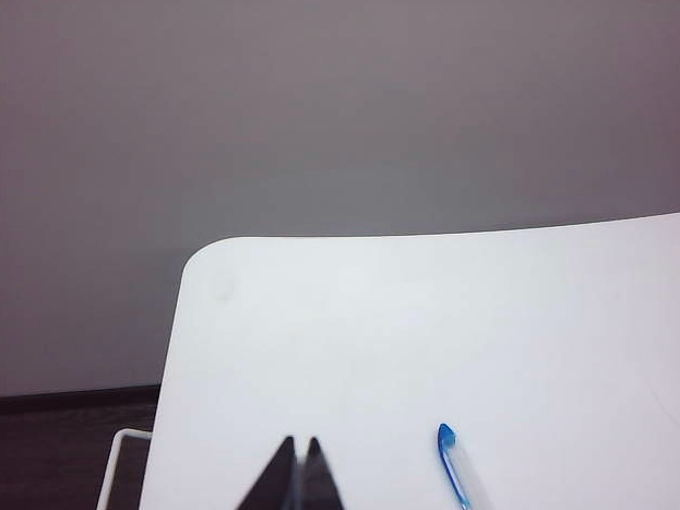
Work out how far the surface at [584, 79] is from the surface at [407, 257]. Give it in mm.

~486 mm

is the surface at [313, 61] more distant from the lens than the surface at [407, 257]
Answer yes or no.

yes

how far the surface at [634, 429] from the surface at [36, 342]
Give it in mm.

~1033 mm

